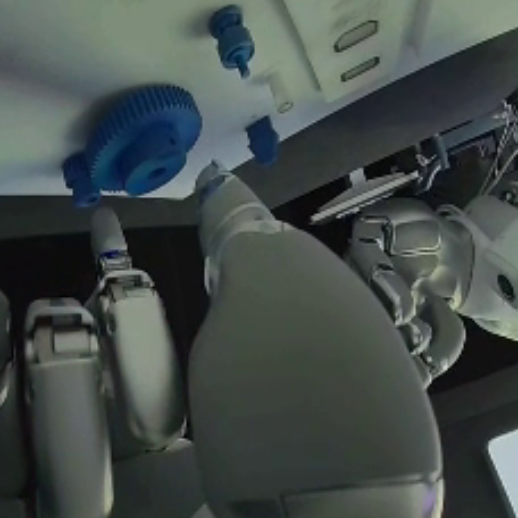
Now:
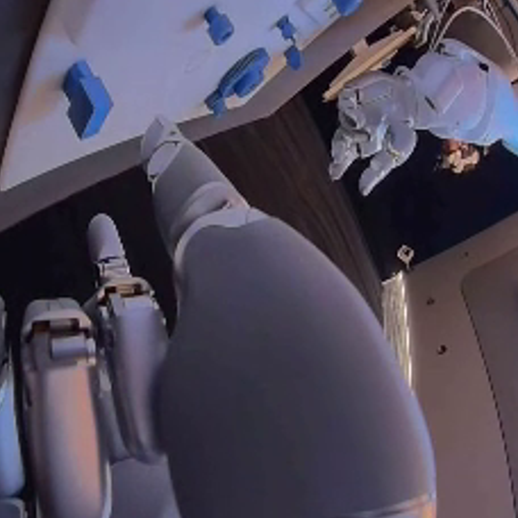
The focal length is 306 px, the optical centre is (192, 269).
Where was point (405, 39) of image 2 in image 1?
[404, 183]
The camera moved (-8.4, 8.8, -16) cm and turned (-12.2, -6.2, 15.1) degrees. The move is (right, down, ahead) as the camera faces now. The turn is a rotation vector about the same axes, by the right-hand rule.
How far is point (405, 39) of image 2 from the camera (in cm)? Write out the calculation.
Match in image 1: (404, 183)
Lens distortion: too large to triangulate
Depth ≈ 115.4 cm
